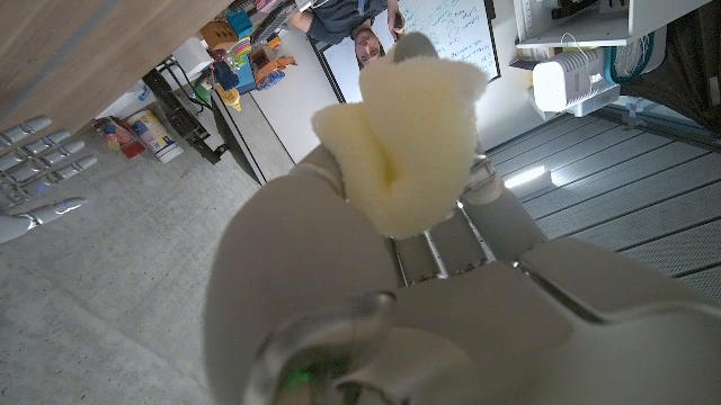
From the camera's point of view, is the surface at x=425, y=20 more than 0.78 metres away?
Answer: yes
Of the surface at x=525, y=59 and the surface at x=144, y=285, which lies nearer to the camera?
Answer: surface at x=144, y=285
Please identify which of the surface at x=156, y=363 and the surface at x=313, y=97 is nearest the camera.
Answer: surface at x=156, y=363
